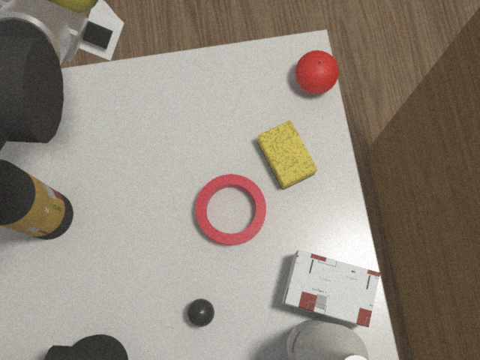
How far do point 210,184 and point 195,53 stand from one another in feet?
0.765

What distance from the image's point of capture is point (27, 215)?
655 millimetres

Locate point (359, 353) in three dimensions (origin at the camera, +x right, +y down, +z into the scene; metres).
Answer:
(0.125, 0.182, 0.542)

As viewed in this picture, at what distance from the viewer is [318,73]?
790 millimetres

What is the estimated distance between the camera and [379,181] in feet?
5.406

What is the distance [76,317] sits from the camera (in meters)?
0.767

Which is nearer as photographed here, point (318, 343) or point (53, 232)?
point (318, 343)

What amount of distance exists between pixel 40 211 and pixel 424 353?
3.950ft

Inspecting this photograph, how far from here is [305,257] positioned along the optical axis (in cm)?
72.4

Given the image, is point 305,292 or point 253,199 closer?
point 305,292

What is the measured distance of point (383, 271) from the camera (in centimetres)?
164.6

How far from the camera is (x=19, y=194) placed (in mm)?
616

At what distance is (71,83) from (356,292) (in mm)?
558

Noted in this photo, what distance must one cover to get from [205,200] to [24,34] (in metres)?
0.456

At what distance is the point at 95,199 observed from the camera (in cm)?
80.9

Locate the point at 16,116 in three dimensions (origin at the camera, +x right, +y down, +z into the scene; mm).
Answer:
(-129, -37, 300)

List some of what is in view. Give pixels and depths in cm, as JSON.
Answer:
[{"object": "ball", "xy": [200, 313], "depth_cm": 72.8}, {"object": "box", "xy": [331, 288], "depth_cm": 71.4}]

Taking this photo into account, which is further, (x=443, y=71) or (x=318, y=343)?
(x=443, y=71)
